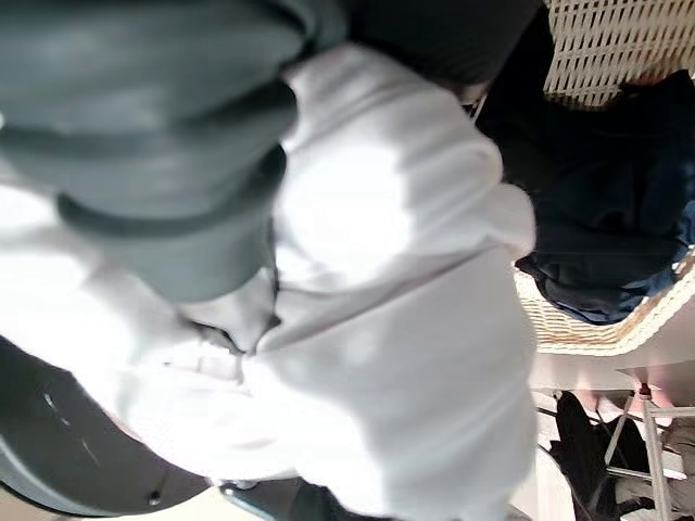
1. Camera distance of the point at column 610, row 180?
The depth is 27 centimeters.
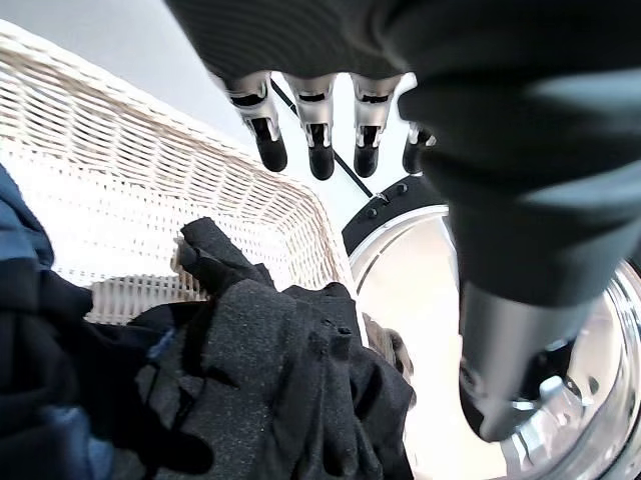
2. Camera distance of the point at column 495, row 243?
The depth is 7 centimeters.
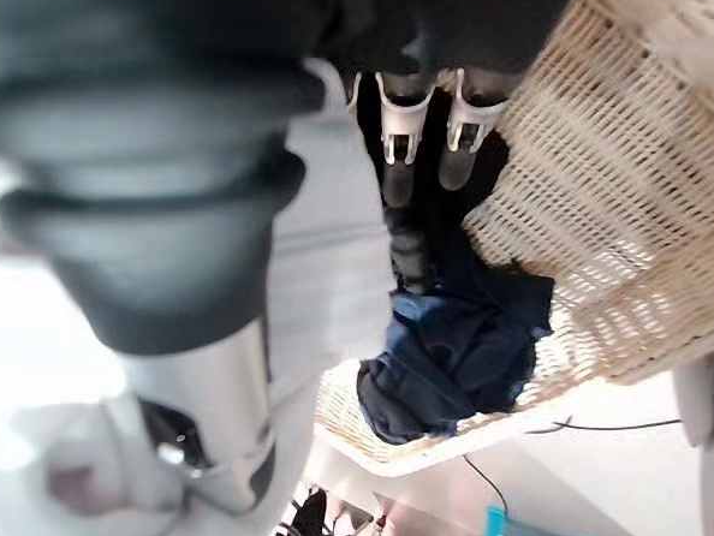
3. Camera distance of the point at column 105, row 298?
The depth is 7 centimeters.
